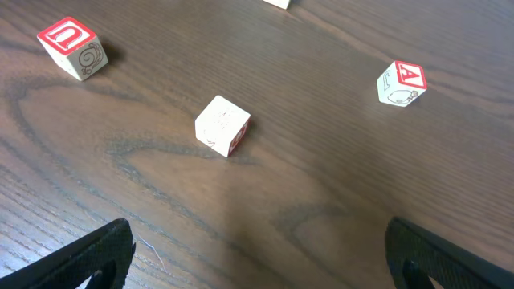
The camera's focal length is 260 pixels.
How far to go forward till I'm level with the pale cube at (x=402, y=83)? About 17.0 centimetres, forward only.
Which gripper-frame move puts the fingers right at the white cube at (x=70, y=42)? You'd move 14.0 centimetres left, 5.9 centimetres up and 13.5 centimetres forward.
From the wrist cam's point of view, where is the pale cube at (x=402, y=83) relative to the gripper's aim, horizontally and vertically? Move 13.6 centimetres right and 2.3 centimetres up to align with the pale cube at (x=402, y=83).
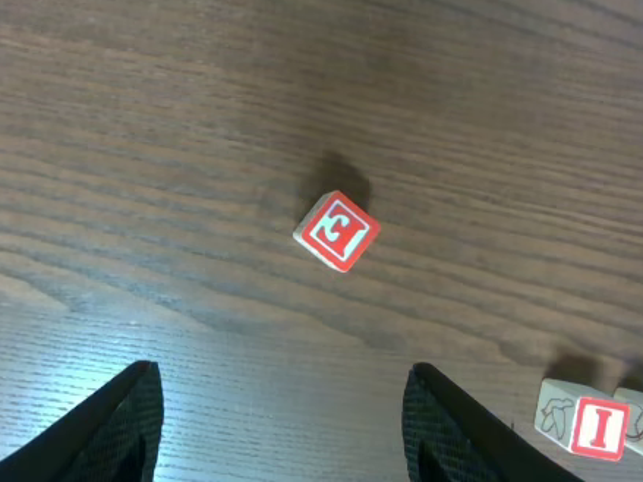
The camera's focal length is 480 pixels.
How far to go forward till I'm level with the red-framed cube at (x=339, y=230)? About 13.6 centimetres, forward only.
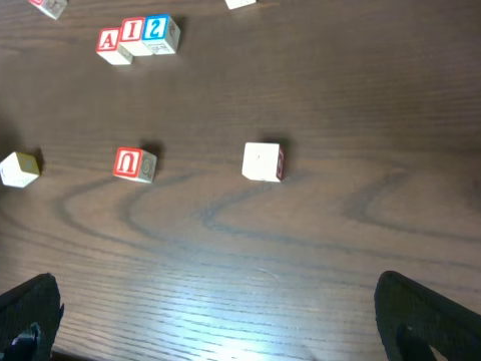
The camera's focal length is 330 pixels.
How far to go forward till I'm level with the pale cube at (x=160, y=38)? About 30.2 centimetres, forward only.
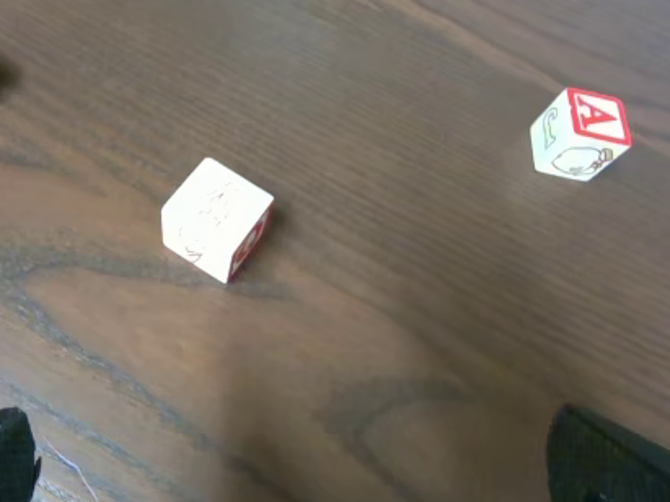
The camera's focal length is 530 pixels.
How far to go forward till I'm level with the pale cube at (x=577, y=134)? About 16.9 centimetres, forward only.
